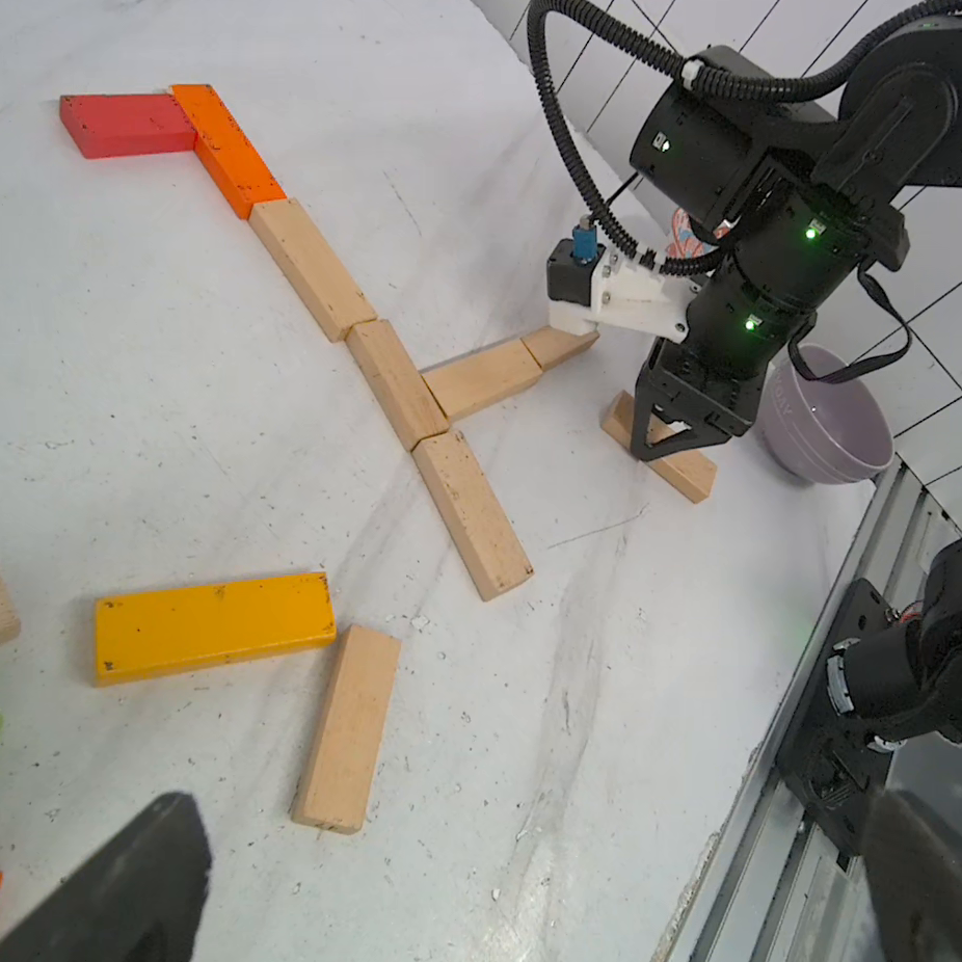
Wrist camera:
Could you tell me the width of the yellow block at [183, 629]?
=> My estimate is 3.0 centimetres.
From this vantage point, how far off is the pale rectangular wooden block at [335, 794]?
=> The pale rectangular wooden block at [335, 794] sits about 27.6 centimetres away.
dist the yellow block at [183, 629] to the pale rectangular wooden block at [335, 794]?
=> 8.5 centimetres or so.
